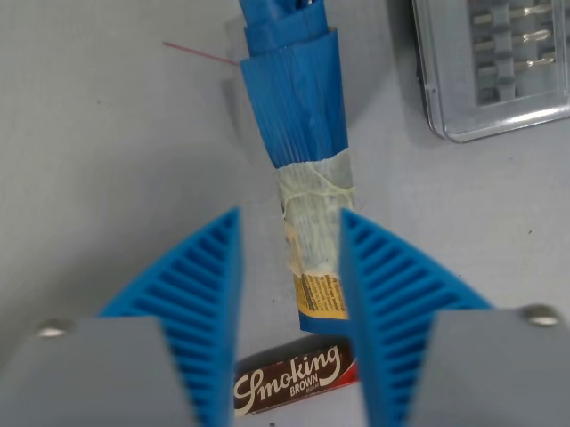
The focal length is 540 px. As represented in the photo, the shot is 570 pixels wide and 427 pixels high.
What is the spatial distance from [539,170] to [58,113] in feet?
0.703

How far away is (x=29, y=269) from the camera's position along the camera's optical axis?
0.265 m

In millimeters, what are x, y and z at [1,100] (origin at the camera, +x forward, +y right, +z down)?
(231, -122, -51)

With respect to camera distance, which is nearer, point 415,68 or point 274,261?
point 415,68

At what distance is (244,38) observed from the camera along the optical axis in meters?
0.221

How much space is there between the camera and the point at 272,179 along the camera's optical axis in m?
0.247

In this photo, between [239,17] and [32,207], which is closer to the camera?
[239,17]

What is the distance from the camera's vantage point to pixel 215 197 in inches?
9.84

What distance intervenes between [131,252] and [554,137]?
202mm

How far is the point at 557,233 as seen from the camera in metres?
0.259

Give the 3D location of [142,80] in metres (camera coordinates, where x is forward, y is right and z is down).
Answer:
(0.228, -0.061, -0.059)

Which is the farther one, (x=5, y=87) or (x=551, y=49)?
(x=5, y=87)

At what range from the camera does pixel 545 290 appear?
271mm

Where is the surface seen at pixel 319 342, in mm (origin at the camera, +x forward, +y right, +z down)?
(282, 16, 65)

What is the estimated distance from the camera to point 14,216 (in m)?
0.254

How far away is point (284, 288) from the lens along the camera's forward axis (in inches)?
10.66

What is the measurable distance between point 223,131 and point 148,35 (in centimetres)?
4.9

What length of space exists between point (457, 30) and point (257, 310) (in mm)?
159

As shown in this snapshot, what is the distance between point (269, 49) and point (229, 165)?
8.5 cm

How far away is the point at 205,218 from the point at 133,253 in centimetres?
4.1

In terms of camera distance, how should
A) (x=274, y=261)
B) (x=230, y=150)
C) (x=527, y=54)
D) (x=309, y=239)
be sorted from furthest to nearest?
1. (x=274, y=261)
2. (x=230, y=150)
3. (x=527, y=54)
4. (x=309, y=239)

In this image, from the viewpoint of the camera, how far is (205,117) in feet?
0.770

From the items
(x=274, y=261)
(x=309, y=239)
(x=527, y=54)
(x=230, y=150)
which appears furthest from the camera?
(x=274, y=261)
